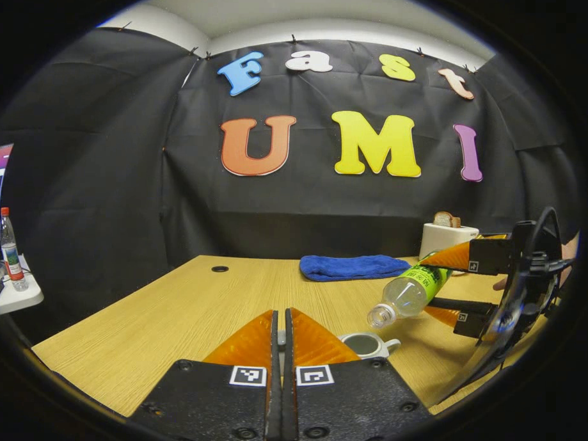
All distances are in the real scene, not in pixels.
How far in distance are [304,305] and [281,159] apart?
0.56m

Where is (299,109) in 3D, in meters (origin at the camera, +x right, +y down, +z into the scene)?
(0.028, -0.505, 0.705)

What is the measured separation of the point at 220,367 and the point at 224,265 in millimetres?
600

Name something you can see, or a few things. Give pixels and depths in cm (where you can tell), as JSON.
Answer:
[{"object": "uncapped water bottle", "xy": [411, 292]}, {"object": "side shelf", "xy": [14, 299]}, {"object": "table", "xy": [158, 312], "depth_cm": 28.3}, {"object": "white teapot", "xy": [368, 345], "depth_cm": 17.1}, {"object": "white toaster", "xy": [446, 239], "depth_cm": 48.3}, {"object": "blue towel", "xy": [353, 266], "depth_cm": 56.0}]

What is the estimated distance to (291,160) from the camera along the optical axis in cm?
70.3

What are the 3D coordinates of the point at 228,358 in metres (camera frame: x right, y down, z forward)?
(-0.031, 0.077, 0.075)

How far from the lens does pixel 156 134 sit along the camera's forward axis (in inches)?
26.36

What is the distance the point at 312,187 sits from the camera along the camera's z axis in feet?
2.27

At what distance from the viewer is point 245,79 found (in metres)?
0.72

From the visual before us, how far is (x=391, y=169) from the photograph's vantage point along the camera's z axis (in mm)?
658

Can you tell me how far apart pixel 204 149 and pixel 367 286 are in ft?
2.63

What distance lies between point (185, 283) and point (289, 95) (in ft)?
2.83

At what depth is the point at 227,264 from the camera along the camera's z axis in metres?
0.63

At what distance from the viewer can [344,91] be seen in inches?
26.27

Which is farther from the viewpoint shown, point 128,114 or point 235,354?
point 128,114

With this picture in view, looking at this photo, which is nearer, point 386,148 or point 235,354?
point 235,354

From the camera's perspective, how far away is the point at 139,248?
62.8 centimetres

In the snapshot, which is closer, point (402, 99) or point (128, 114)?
point (128, 114)
